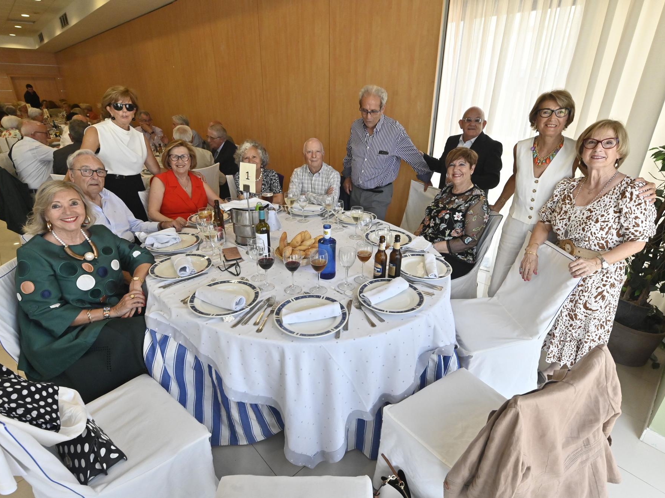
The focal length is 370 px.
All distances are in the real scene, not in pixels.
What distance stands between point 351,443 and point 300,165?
176 inches

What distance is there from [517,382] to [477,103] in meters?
2.69

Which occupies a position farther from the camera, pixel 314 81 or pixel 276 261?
pixel 314 81

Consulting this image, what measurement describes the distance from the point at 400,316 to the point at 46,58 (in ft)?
67.7

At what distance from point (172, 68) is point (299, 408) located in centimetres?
813

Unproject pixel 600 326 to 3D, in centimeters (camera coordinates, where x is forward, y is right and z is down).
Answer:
(207, 154, 45)

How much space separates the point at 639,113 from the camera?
2614 millimetres

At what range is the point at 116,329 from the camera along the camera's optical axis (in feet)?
5.94

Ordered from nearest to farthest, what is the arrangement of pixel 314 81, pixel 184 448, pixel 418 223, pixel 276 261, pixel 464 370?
pixel 184 448 < pixel 464 370 < pixel 276 261 < pixel 418 223 < pixel 314 81

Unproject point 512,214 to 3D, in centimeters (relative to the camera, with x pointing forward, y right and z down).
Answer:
(266, 132, -25)

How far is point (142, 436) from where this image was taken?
140 cm

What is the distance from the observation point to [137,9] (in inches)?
294

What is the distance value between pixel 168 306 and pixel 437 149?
3.33m

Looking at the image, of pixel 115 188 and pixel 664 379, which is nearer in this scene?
pixel 664 379

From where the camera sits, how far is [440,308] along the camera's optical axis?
1.69m

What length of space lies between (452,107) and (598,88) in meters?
1.27

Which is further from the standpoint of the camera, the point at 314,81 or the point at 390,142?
the point at 314,81

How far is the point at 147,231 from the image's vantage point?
274 cm

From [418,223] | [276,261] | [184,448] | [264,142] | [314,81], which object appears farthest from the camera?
[264,142]

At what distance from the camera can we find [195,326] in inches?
62.4

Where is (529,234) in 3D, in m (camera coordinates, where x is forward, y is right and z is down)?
(2.56, 1.39, -0.11)

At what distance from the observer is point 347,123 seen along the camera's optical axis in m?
4.72

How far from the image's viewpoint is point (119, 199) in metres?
2.70
